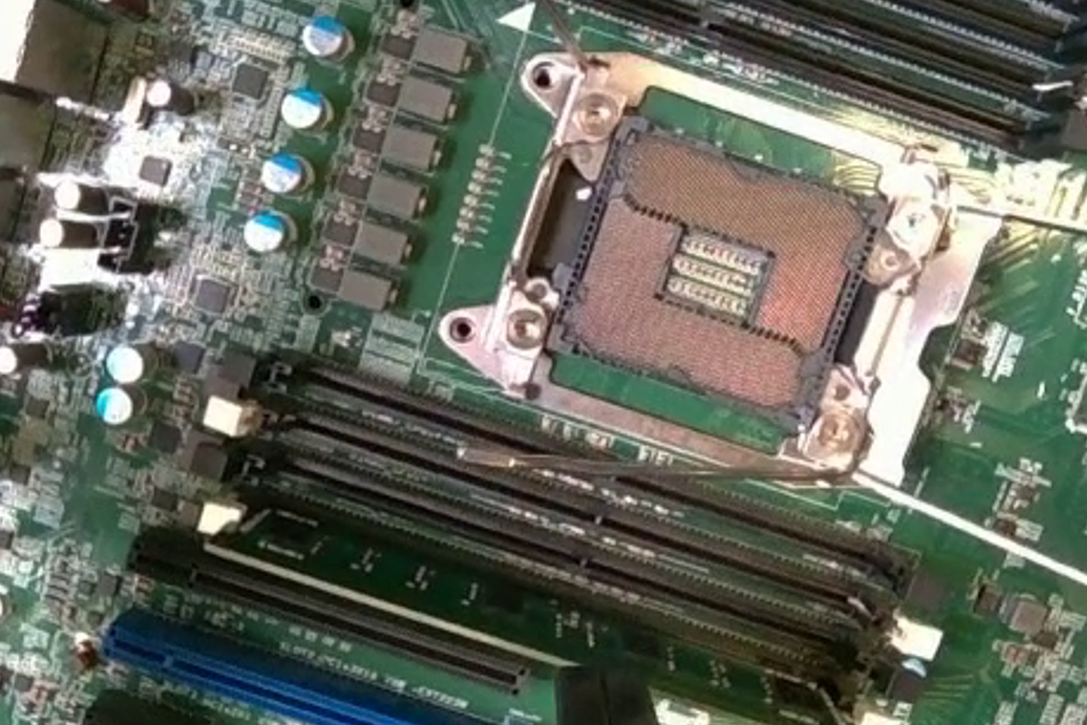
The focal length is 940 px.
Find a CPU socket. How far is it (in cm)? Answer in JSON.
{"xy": [777, 297], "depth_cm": 19.8}
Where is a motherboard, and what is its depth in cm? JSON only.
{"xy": [787, 349], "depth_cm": 19.9}
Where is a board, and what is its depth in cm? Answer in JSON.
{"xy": [1078, 356], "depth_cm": 20.1}
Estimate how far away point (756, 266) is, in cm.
19.8
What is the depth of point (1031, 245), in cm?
19.8
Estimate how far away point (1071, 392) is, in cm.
20.2
